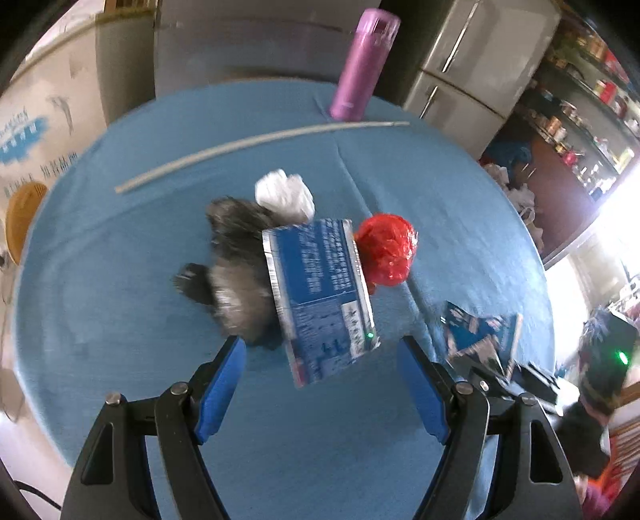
Find the depth of the spot at pixel (x=287, y=245).
A. 8.4 centimetres
B. 13.2 centimetres
C. 3.3 centimetres
D. 5.3 centimetres
B. 13.2 centimetres
What is the distance between the camera and the spot at pixel (x=281, y=369)?
A. 16.4 centimetres
B. 4.8 centimetres
C. 8.9 centimetres
D. 2.6 centimetres
A. 16.4 centimetres
What is the true 3D distance from the spot at pixel (x=287, y=245) to the spot at pixel (x=363, y=230)?
A. 10.6 centimetres
B. 7.3 centimetres
C. 15.5 centimetres
D. 5.0 centimetres
B. 7.3 centimetres
Of the spot at pixel (x=221, y=186) and the spot at pixel (x=363, y=230), is the latter farther from the camera?
A. Yes
B. No
B. No
Which is further into the scene, the spot at pixel (x=354, y=201) or the spot at pixel (x=294, y=461)?
A. the spot at pixel (x=354, y=201)
B. the spot at pixel (x=294, y=461)
A. the spot at pixel (x=354, y=201)
how far away is the spot at pixel (x=450, y=223) from the spot at pixel (x=354, y=201)
A. 6.8 centimetres
B. 10.0 centimetres
C. 14.6 centimetres
C. 14.6 centimetres
